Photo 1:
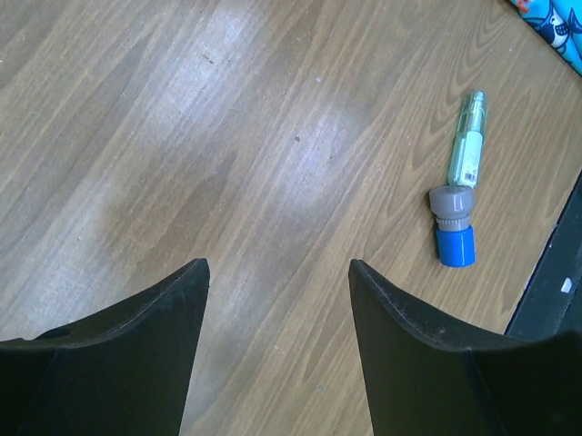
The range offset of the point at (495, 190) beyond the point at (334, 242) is 60 mm.
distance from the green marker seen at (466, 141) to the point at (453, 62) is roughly 69 mm
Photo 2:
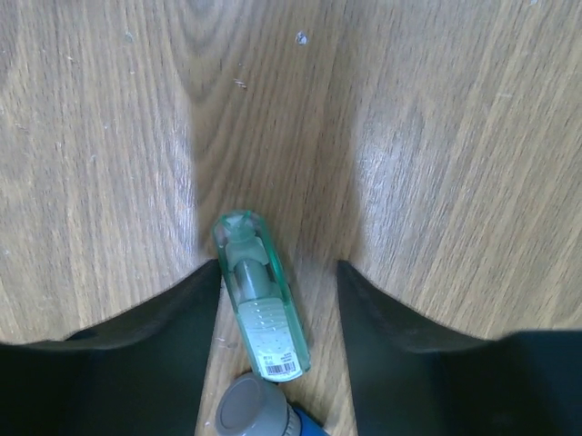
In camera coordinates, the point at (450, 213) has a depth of 141 mm.
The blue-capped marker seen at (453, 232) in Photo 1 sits 285 mm from the camera.
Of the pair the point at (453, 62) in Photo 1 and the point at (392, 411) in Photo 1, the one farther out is the point at (453, 62) in Photo 1.
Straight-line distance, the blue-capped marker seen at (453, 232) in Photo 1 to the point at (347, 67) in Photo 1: 153 mm.
